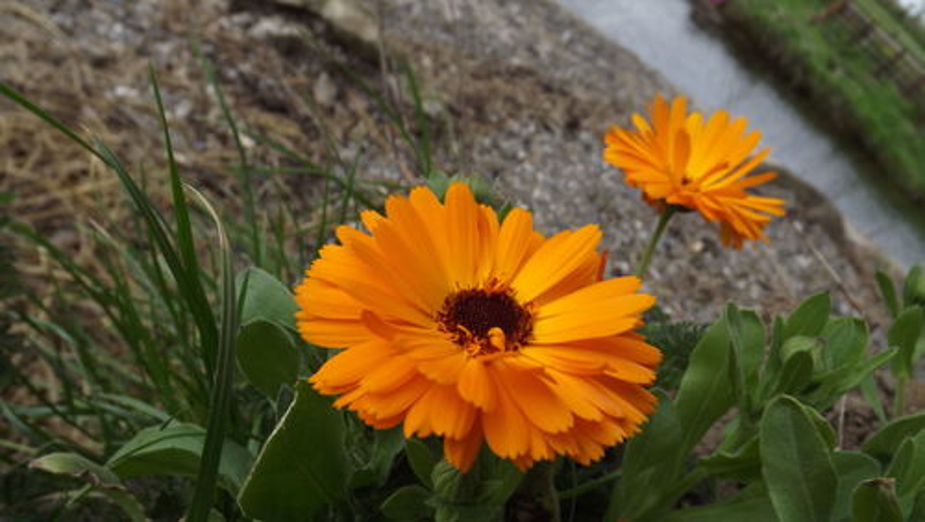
From the look of it, the green stem seen at [653, 241] is 29.6 cm from the camera.
From the look of it, the leaf seen at [178, 456] is 24.3 cm from the camera.
From the look of it, the point at [687, 193] is 28.5 cm from the camera.
From the look of it, the flower center seen at [485, 321] is 23.5 cm from the camera.
From the look of it, the background orange flower seen at [696, 167] is 31.1 cm from the camera.
From the look of it, the point at [520, 317] is 23.7 cm from the camera.
